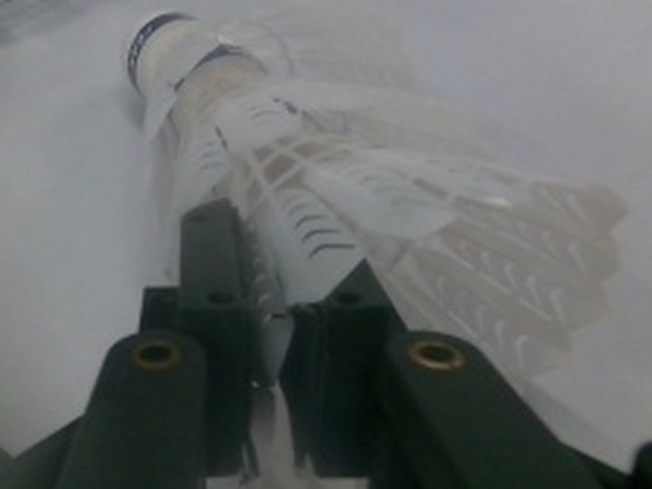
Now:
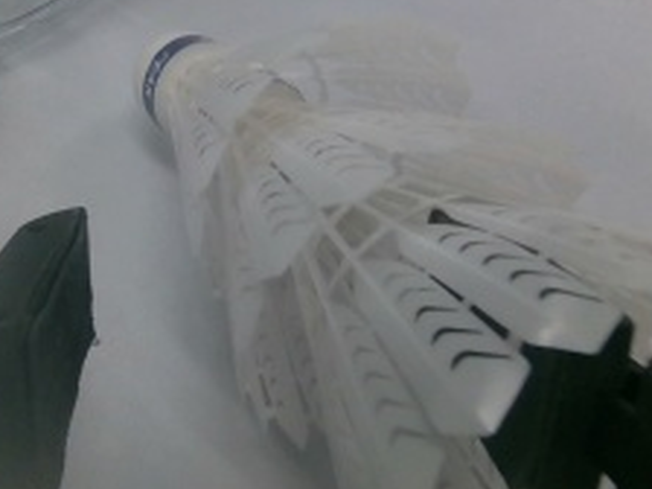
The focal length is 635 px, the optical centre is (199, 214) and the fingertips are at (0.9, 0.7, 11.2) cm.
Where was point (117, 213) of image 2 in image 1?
[98, 174]
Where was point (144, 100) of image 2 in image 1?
[128, 70]
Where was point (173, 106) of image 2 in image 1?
[150, 75]
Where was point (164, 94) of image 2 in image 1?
[144, 65]
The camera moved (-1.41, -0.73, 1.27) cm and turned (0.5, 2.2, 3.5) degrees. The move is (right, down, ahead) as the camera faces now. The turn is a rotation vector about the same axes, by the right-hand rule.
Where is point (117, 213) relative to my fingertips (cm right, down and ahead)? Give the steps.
Match in image 1: (98, 174)
Lens distortion: small
With the camera's turn undone = (98, 174) rotated by (-0.5, -2.2, -3.5) degrees = (71, 186)
Disparity in x = 71 − 117 = -46 px
Pixels from centre = 71 − 199 = -128 px
Depth = (focal length × move right − pixels from centre × move ahead) / disparity = (635 × (-1.41) − (-128) × 1.27) / (-46) = (-895.35 − (-162.56)) / (-46) = -732.79 / (-46) = 15.9 cm
Right of the camera = (x − centre x) × depth / focal length = (117 − 199) × 15.9 / 635 = -2.1 cm
Down from the camera = (y − centre y) × depth / focal length = (213 − 214) × 15.9 / 635 = 0.0 cm
From the fingertips = (right, down, depth) − fingertips = (-2.1, 0.0, 15.9) − (0.9, 0.7, 11.2) = (-3.0, -0.7, 4.7) cm
Between the fingers? no
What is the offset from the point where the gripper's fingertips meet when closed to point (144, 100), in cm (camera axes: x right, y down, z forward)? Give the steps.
Match in image 1: (128, 70)
Lens distortion: small
With the camera's turn undone = (128, 70) rotated by (-0.5, -2.2, -3.5) degrees = (95, 80)
Disparity in x = 95 − 144 = -49 px
Pixels from centre = 95 − 199 = -104 px
Depth = (focal length × move right − pixels from centre × move ahead) / disparity = (635 × (-1.41) − (-104) × 1.27) / (-49) = (-895.35 − (-132.08)) / (-49) = -763.27 / (-49) = 15.6 cm
Right of the camera = (x − centre x) × depth / focal length = (144 − 199) × 15.6 / 635 = -1.4 cm
Down from the camera = (y − centre y) × depth / focal length = (100 − 214) × 15.6 / 635 = -2.8 cm
From the fingertips = (right, down, depth) − fingertips = (-1.4, -2.8, 15.6) − (0.9, 0.7, 11.2) = (-2.3, -3.5, 4.4) cm
Between the fingers? no
